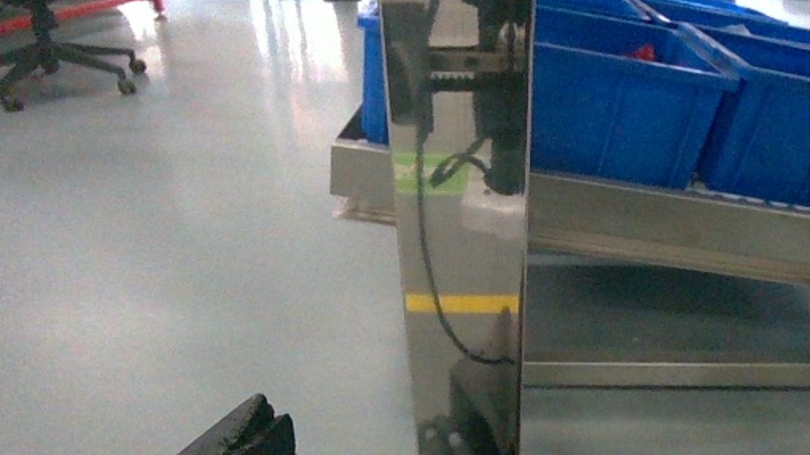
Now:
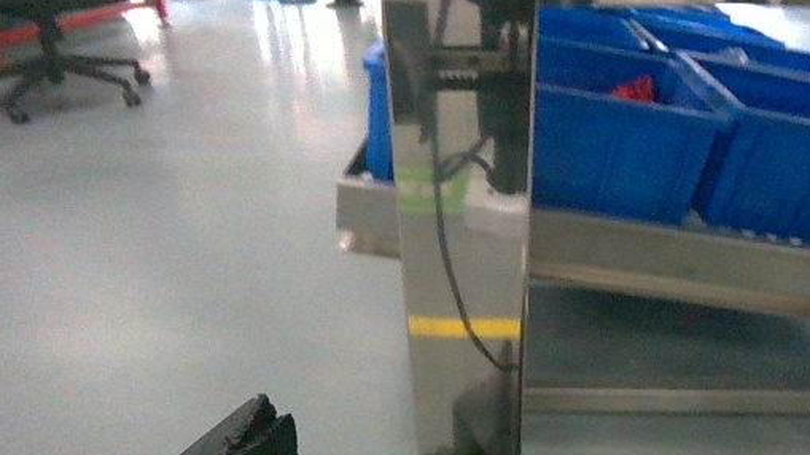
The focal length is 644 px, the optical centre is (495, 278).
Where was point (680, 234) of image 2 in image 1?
[684, 199]
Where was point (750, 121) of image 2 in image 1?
[756, 82]
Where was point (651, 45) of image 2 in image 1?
[653, 17]
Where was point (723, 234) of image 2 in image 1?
[728, 200]
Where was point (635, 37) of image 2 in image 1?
[636, 11]
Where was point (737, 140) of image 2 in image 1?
[743, 103]
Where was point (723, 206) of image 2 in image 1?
[728, 171]
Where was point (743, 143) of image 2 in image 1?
[749, 105]
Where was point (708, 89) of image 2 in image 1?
[713, 52]
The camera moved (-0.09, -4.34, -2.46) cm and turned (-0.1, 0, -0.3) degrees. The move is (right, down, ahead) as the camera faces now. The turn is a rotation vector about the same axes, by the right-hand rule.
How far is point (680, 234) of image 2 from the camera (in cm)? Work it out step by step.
Same point in image 1: (684, 199)
Lens distortion: small
With the camera's turn undone = (684, 199) rotated by (0.1, 0, 0.3) degrees = (684, 199)
Shift in y = 199 - 234 = -35 px
Pixels from centre = 199 - 278 = -79 px
Depth = (focal length * move down - pixels from centre * move ahead) / shift = (644 * (-4.34) - (-79) * (-2.46)) / (-35) = (-2794.96 - 194.34) / (-35) = -2989.3 / (-35) = 85.4 cm
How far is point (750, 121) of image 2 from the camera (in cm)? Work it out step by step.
Same point in image 1: (756, 82)
Lens distortion: small
With the camera's turn undone = (756, 82) rotated by (0.1, 0, 0.3) degrees = (757, 82)
Shift in y = 82 - 121 = -39 px
Pixels from centre = 82 - 278 = -196 px
Depth = (focal length * move down - pixels from centre * move ahead) / shift = (644 * (-4.34) - (-196) * (-2.46)) / (-39) = (-2794.96 - 482.16) / (-39) = -3277.12 / (-39) = 84.0 cm
